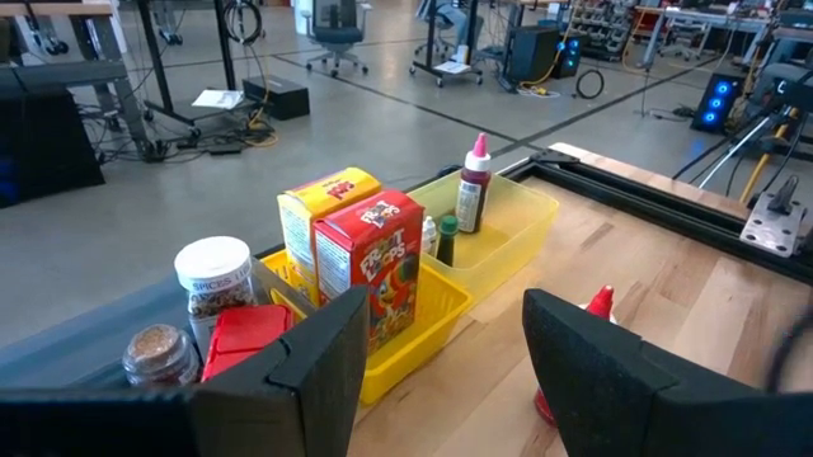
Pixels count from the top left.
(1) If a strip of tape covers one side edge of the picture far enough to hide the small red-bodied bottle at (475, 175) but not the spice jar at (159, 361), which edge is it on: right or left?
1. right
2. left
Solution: 1.
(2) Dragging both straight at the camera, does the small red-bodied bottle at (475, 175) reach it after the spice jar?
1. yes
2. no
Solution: 1.
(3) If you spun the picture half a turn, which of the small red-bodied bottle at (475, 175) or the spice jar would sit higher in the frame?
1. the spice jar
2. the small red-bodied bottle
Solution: 1.
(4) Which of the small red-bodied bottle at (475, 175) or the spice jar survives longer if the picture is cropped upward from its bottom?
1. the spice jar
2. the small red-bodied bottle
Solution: 2.
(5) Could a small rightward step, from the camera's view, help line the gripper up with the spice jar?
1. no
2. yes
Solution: 1.
